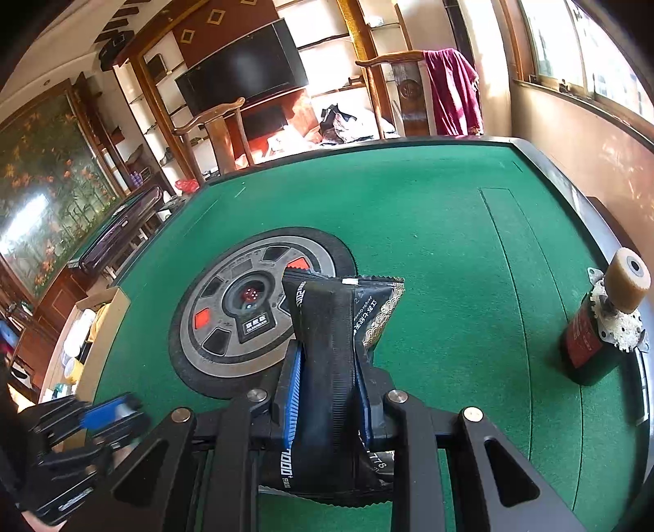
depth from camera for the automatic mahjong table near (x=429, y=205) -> Close to 27.9 centimetres.
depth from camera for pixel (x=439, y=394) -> Close to 14.0 centimetres.
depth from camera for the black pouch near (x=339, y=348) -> Close to 10.2 centimetres.
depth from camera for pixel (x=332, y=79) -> Close to 152.2 centimetres.
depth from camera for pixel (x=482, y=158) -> Close to 33.3 centimetres.
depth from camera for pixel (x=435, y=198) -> Close to 28.5 centimetres.
